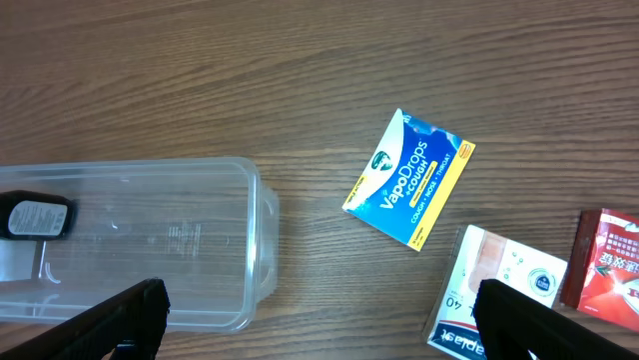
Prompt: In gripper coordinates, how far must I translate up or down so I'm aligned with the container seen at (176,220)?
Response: Down: 4.9 in.

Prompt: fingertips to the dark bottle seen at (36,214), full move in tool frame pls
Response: Left: 12.0 in; down: 4.2 in; forward: 8.9 in.

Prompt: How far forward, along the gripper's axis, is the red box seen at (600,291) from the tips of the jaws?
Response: Roughly 5.0 in.

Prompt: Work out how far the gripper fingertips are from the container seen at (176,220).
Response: Roughly 12.4 in.

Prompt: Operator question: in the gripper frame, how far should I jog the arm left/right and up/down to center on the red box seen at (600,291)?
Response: Right: 8.9 in; down: 4.7 in.

